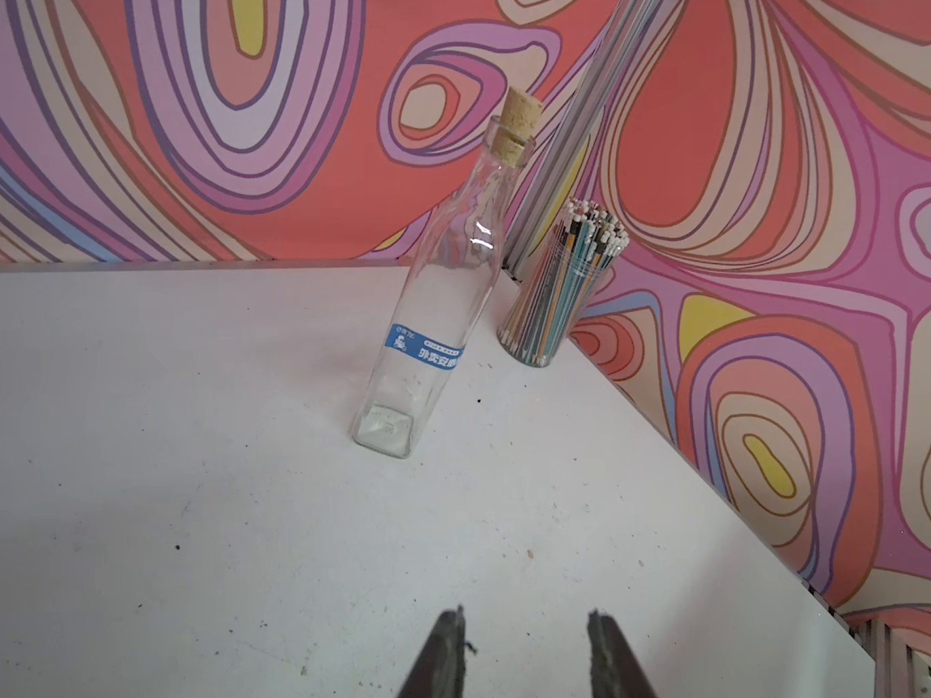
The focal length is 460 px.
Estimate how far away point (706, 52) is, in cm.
59.2
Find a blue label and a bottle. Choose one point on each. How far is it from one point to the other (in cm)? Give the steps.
Blue label: at (415, 344), depth ≈ 32.1 cm
Bottle: at (460, 247), depth ≈ 29.4 cm
Offset in the image plane ≈ 6.6 cm
Depth offset = 32.1 − 29.4 = 2.7 cm
Distance = √(offset in the image plane² + depth offset²) = √(6.6² + 2.7²) = 7.1 cm
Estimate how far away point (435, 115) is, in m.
0.556
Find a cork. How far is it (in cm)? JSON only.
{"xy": [519, 118], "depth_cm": 25.9}
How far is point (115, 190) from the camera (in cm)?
38.8
